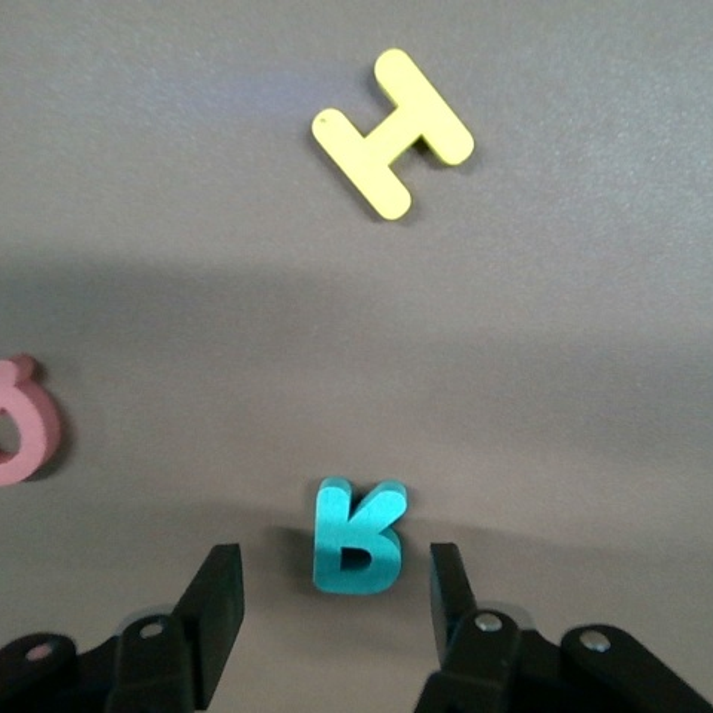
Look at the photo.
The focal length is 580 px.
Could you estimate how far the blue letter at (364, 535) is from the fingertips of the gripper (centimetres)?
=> 1.3 centimetres.
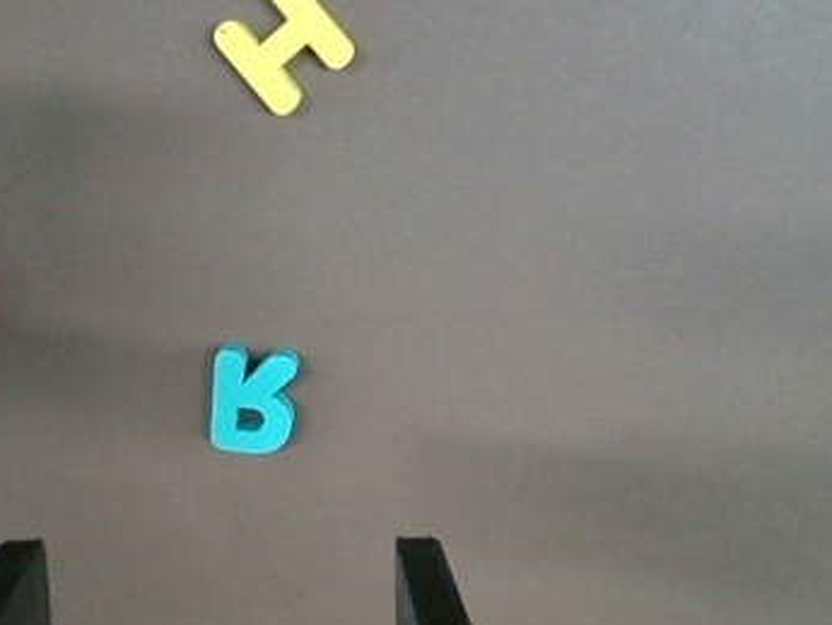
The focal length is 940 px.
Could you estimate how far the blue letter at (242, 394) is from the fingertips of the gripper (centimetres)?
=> 12.8 centimetres.
